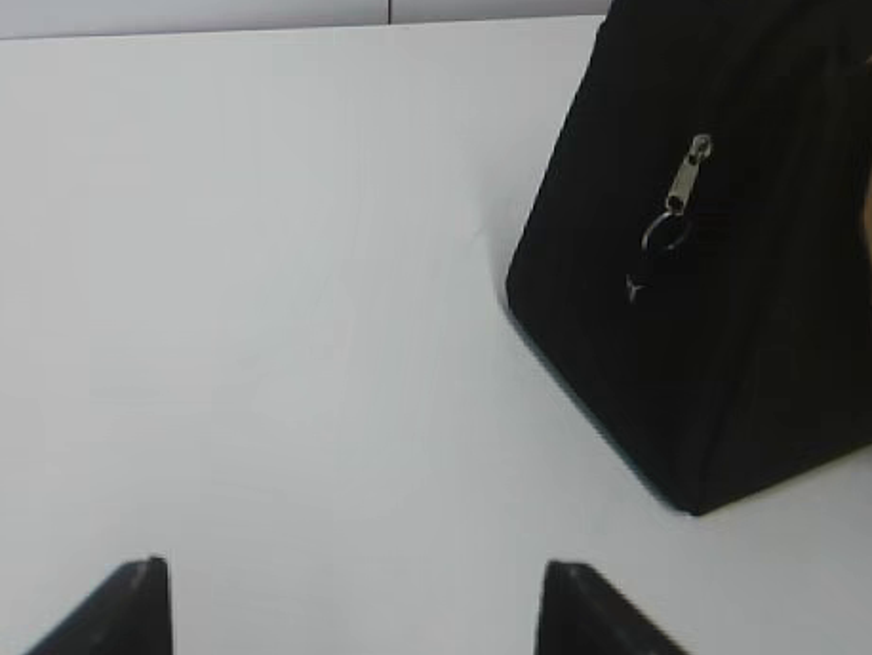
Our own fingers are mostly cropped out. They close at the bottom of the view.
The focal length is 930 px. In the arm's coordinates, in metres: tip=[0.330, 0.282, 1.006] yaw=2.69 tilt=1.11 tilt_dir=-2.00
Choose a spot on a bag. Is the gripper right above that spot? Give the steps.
Bag: pixel (753, 278)
Going straight down, the gripper lands: below the image
Offset right in the image ≈ 0.144 m
Offset up in the image ≈ 0.204 m
Image right, in the arm's axes = (cos(yaw), sin(yaw)) = (cos(2.69), sin(2.69)) = (-0.900, 0.436)
Image up, in the arm's axes = (-sin(yaw), cos(yaw)) = (-0.436, -0.900)
Move = offset right × image right + offset up × image up = 0.144 × (-0.900, 0.436) + 0.204 × (-0.436, -0.900) = (-0.219, -0.121) m
Goal = tip + move = (0.330, 0.282) + (-0.219, -0.121) = (0.111, 0.161) m
Distance to move = √((-0.219)² + (-0.121)²) = 0.250 m
Lined up (within 0.02 m)? 0.250 ≥ 0.02, so no
